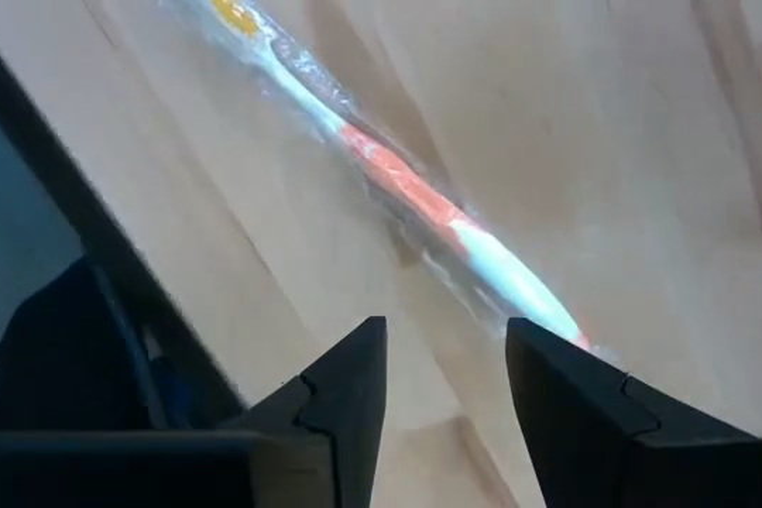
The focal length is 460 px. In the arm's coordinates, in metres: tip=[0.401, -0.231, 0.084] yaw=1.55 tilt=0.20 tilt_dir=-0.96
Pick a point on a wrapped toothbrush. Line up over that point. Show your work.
Wrapped toothbrush: pixel (411, 198)
Spot straight below the gripper: (458, 225)
Gap right in the image: about -0.018 m
Gap up in the image: about 0.010 m
Image right, in the arm's axes = (cos(yaw), sin(yaw)) = (cos(1.55), sin(1.55)) = (0.021, 1.000)
Image up, in the arm's axes = (-sin(yaw), cos(yaw)) = (-1.000, 0.021)
Move = gap right * image right + gap up * image up = -0.018 * (0.021, 1.000) + 0.010 * (-1.000, 0.021) = (-0.010, -0.018) m
Target = tip + move = (0.401, -0.231) + (-0.010, -0.018) = (0.391, -0.249) m
Length of the move = sqrt((-0.010)^2 + (-0.018)^2) = 0.021 m
Already lined up (within 0.02 m)? 0.021 >= 0.02, so no
